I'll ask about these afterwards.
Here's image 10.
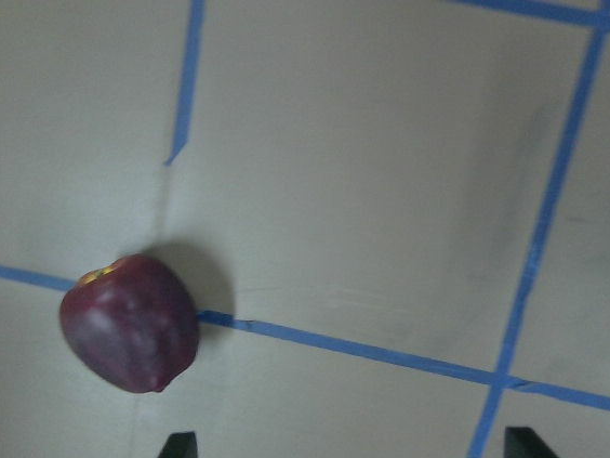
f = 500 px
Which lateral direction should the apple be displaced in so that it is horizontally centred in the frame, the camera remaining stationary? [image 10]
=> right
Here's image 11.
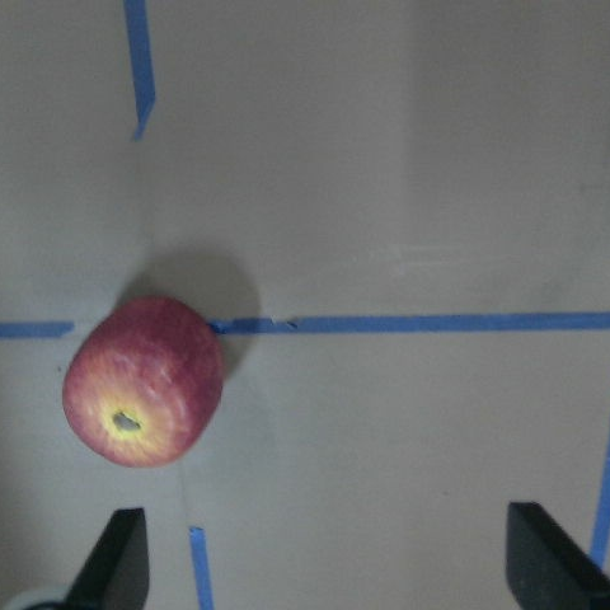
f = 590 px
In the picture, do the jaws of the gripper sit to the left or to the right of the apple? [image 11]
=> right
